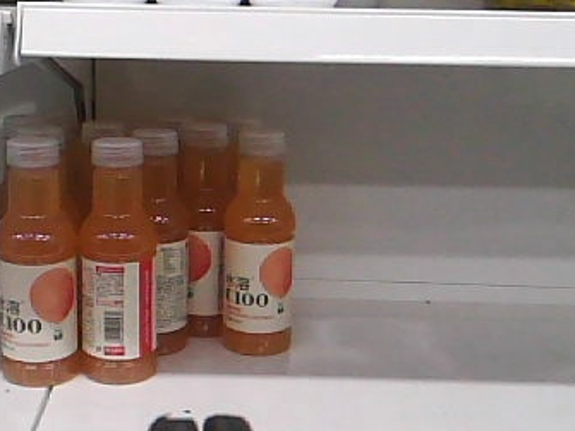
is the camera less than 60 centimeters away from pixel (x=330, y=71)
no
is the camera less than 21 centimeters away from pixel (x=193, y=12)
no
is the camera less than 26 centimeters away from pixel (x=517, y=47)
no
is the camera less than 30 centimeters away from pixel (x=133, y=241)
no
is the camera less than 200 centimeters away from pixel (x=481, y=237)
yes
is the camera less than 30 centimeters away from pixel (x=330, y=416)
no
